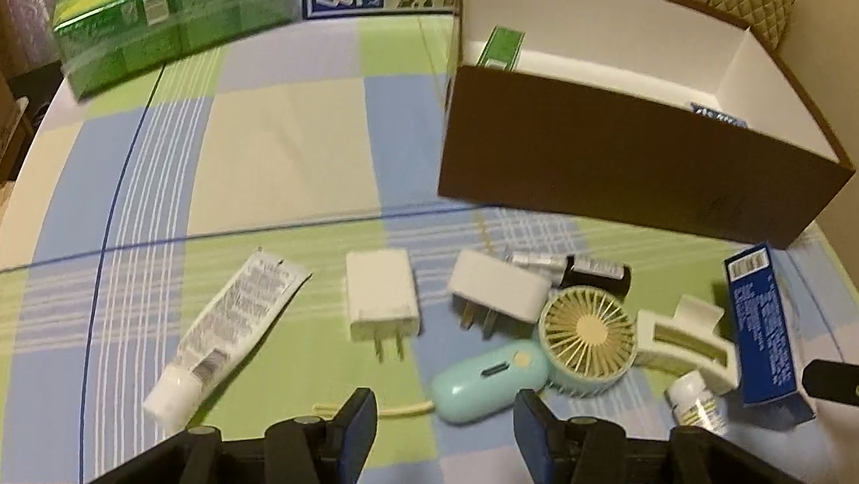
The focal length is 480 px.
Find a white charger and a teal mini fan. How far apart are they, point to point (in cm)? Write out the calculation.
White charger: at (382, 293), depth ≈ 28.5 cm
Teal mini fan: at (588, 336), depth ≈ 27.3 cm
Offset across the image ≈ 12.3 cm
Depth offset = 28.5 - 27.3 = 1.2 cm
Distance = sqrt(offset across the image^2 + depth offset^2) = sqrt(12.3^2 + 1.2^2) = 12.4 cm
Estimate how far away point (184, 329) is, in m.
0.28
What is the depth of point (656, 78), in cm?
50.6
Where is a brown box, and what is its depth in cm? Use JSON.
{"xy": [619, 175], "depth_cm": 32.7}
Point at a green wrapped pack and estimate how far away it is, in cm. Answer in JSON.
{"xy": [179, 4], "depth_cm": 37.2}
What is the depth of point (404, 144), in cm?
39.0
